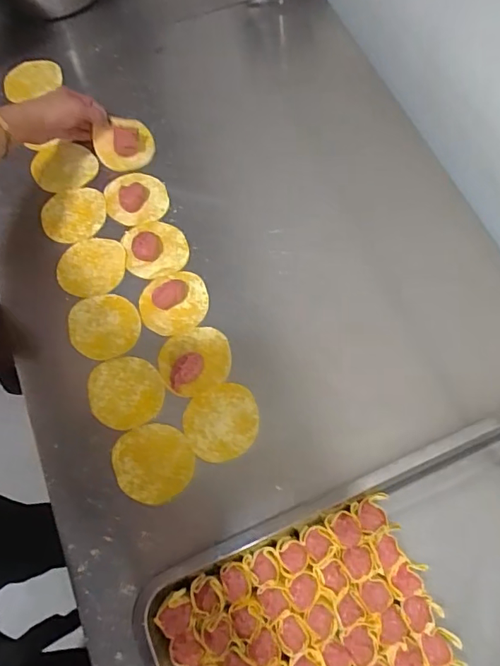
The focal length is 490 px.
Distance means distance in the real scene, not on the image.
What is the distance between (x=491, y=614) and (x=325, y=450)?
0.560 meters

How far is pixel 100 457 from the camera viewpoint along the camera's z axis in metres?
0.537

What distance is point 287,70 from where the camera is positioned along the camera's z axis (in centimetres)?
80.7

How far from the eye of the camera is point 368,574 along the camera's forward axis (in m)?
0.467

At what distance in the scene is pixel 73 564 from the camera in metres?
0.497

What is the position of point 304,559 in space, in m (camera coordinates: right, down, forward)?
(0.052, 0.216, 0.469)

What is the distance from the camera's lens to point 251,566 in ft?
1.538

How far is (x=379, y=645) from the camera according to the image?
0.446m

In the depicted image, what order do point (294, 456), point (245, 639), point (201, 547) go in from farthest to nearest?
point (294, 456) > point (201, 547) > point (245, 639)

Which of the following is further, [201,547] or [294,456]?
[294,456]

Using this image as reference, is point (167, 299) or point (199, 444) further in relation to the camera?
point (167, 299)

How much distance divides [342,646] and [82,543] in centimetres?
27.2

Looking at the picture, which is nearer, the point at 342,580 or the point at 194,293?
the point at 342,580

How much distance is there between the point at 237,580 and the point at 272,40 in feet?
2.632

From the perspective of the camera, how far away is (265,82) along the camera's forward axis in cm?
80.6

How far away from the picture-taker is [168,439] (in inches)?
21.16

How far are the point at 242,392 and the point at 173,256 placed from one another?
204 mm

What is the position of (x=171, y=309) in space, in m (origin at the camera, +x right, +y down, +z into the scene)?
(-0.096, -0.029, 0.598)

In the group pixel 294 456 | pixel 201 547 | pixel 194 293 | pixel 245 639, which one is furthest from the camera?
pixel 194 293

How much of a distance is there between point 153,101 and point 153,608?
0.697 metres

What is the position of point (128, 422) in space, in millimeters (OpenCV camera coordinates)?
(-136, 101, 550)

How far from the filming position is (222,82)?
79.5 centimetres

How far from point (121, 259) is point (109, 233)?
0.140ft
